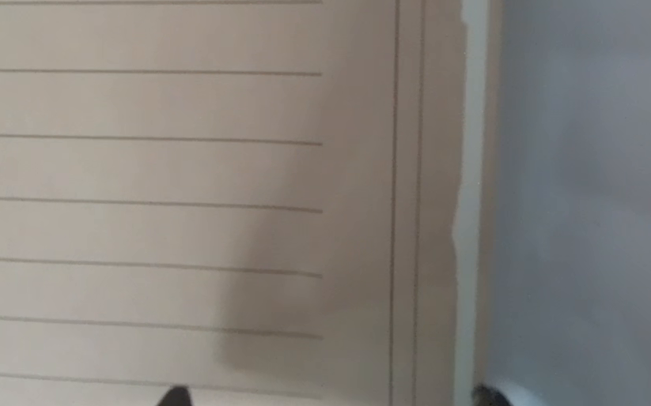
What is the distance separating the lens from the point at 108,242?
0.108m

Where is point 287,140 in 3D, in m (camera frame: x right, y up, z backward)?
(-0.007, 0.011, -0.097)

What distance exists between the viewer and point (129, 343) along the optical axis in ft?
0.372

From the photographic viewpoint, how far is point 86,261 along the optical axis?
0.109m

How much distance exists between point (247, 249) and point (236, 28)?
0.039 meters

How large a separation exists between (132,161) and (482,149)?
65 millimetres

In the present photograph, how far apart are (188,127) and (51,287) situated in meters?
0.043

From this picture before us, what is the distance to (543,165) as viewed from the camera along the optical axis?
0.094 m

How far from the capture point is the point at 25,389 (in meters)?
0.120

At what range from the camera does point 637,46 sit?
3.38 inches

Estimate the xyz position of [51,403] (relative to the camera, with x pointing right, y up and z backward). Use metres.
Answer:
(-0.057, -0.038, -0.120)

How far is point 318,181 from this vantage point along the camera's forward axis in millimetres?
99

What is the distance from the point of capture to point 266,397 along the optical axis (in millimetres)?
113

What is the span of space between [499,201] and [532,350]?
28mm

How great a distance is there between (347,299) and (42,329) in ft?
0.207

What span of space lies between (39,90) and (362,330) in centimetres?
7.5

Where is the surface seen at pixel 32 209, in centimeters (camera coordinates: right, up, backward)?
(-5.8, 0.0, -10.8)

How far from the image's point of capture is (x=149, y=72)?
0.317 feet
